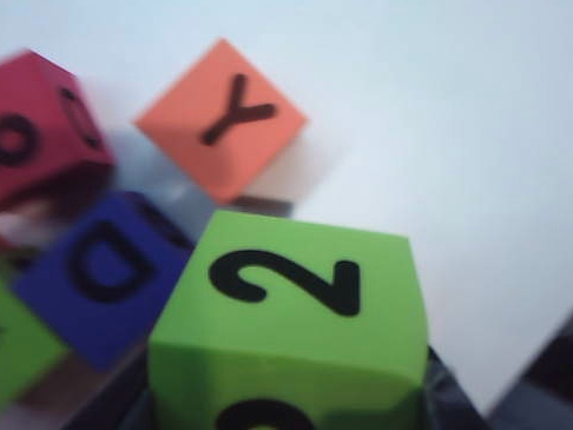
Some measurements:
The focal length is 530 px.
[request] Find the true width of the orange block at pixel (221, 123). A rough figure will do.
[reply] 2 inches
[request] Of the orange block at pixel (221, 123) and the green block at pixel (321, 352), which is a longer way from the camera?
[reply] the orange block
